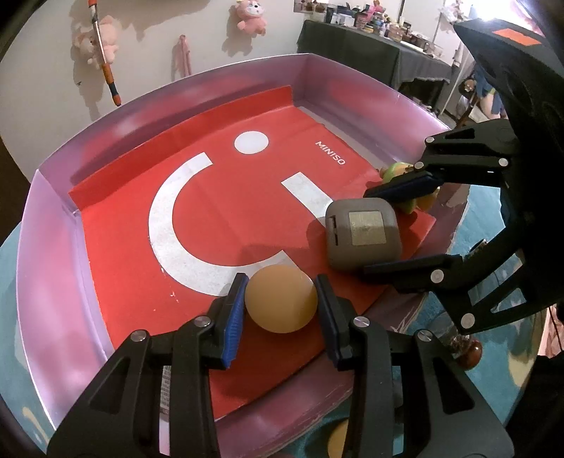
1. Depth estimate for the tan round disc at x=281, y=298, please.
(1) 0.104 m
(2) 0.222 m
1
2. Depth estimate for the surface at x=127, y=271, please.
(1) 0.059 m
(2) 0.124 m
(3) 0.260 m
2
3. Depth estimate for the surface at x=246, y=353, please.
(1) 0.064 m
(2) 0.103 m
2
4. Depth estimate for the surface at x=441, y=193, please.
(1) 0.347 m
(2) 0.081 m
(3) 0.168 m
3
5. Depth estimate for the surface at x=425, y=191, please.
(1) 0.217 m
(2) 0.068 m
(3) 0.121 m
3
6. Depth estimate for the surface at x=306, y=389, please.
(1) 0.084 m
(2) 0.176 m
1
